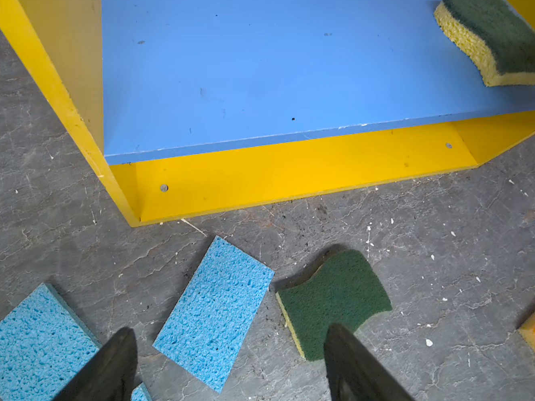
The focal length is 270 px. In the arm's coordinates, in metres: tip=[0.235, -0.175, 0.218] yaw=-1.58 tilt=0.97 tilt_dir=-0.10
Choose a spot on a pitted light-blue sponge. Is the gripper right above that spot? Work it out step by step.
Pitted light-blue sponge: pixel (204, 331)
Where the gripper would land: (206, 346)
Gap right in the image ≈ -0.002 m
Gap up in the image ≈ 0.013 m
Image right, in the arm's axes = (cos(yaw), sin(yaw)) = (cos(-1.58), sin(-1.58)) = (-0.009, -1.000)
Image up, in the arm's axes = (-sin(yaw), cos(yaw)) = (1.000, -0.009)
Move = gap right × image right + gap up × image up = -0.002 × (-0.009, -1.000) + 0.013 × (1.000, -0.009) = (0.013, 0.002) m
Target = tip + move = (0.235, -0.175) + (0.013, 0.002) = (0.248, -0.173) m
Length of the move = √(0.013² + 0.002²) = 0.013 m
Lined up (within 0.02 m)? 0.013 < 0.02, so yes
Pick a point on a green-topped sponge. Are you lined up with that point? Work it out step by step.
Green-topped sponge: pixel (341, 296)
Where the gripper would land: (206, 346)
Gap right in the image ≈ 0.141 m
Gap up in the image ≈ 0.044 m
Image right, in the arm's axes = (cos(yaw), sin(yaw)) = (cos(-1.58), sin(-1.58)) = (-0.009, -1.000)
Image up, in the arm's axes = (-sin(yaw), cos(yaw)) = (1.000, -0.009)
Move = gap right × image right + gap up × image up = 0.141 × (-0.009, -1.000) + 0.044 × (1.000, -0.009) = (0.043, -0.141) m
Target = tip + move = (0.235, -0.175) + (0.043, -0.141) = (0.278, -0.316) m
Length of the move = √(0.043² + (-0.141)²) = 0.147 m
Lined up (within 0.02 m)? 0.147 ≥ 0.02, so no
